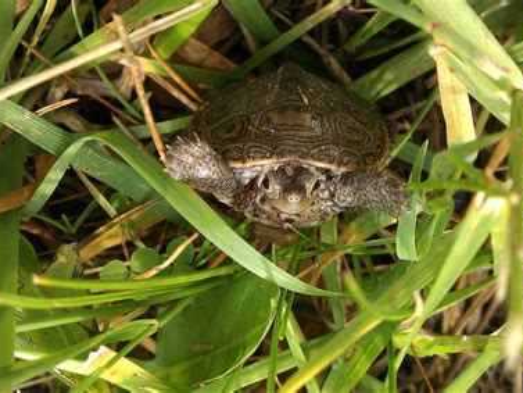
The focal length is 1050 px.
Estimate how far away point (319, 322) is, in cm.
15.9
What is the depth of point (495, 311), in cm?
16.7
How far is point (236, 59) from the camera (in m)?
0.16
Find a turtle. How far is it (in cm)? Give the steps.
Pixel: (289, 152)
Opposite edges: (167, 146), (403, 182)
Span in the image = sqrt((403 - 167)**2 + (182 - 146)**2) = 239 px
True span ~ 3.3 cm
Depth = focal length * true span / span in the image = 1050 * 3.3 / 239 = 14.5 cm
